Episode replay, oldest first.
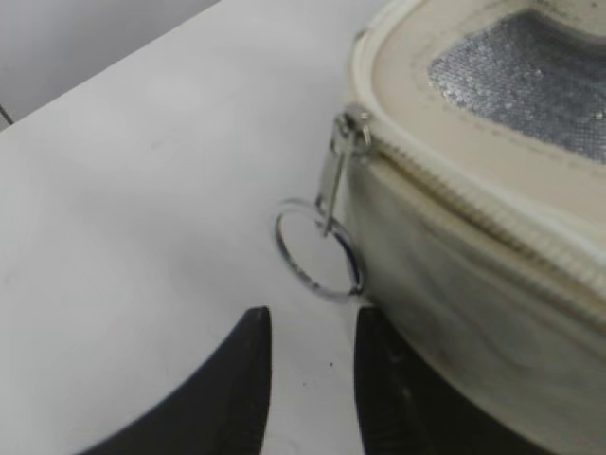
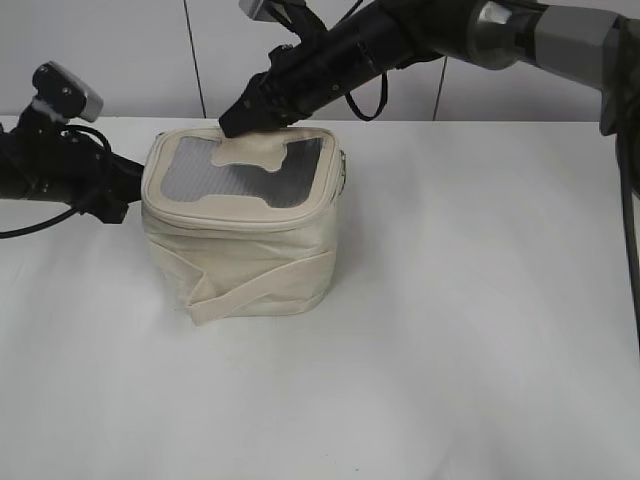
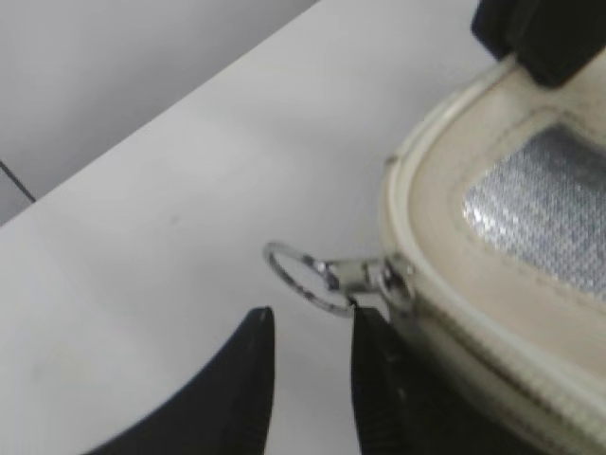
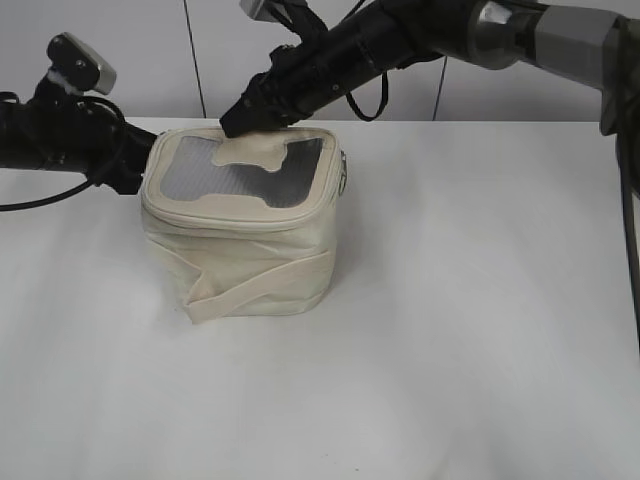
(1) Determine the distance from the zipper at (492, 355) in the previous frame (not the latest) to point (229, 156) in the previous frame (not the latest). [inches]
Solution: 10.9 inches
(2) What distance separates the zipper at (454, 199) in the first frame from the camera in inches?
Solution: 3.3 inches
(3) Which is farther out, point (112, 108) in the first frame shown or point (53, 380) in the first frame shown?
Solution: point (112, 108) in the first frame shown
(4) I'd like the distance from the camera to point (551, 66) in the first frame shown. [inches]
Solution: 4.2 inches
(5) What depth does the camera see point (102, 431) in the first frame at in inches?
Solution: 7.8 inches
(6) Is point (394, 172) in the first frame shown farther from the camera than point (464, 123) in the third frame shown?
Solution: no
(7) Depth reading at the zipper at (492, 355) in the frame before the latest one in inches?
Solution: 3.2 inches
